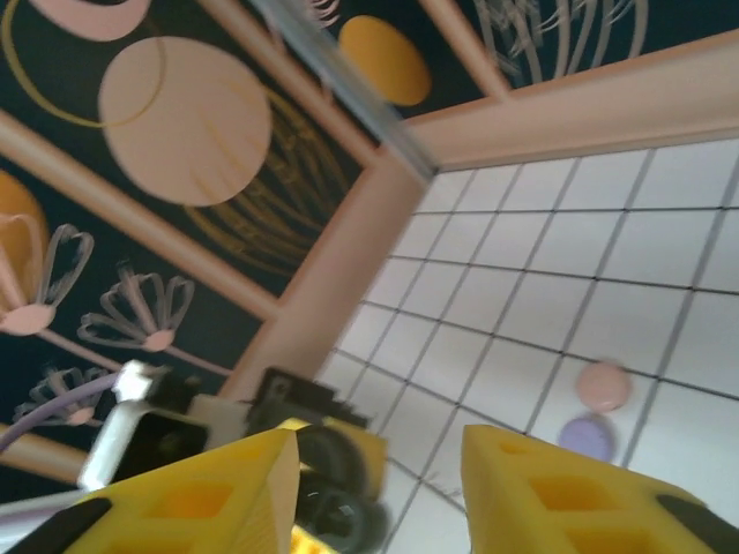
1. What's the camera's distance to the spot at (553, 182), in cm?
66.6 cm.
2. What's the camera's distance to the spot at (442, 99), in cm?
76.6 cm.
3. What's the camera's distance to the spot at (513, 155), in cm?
77.2 cm.
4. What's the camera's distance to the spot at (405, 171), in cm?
94.3 cm.
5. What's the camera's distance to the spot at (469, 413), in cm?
54.8 cm.
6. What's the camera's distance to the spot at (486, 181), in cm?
78.1 cm.
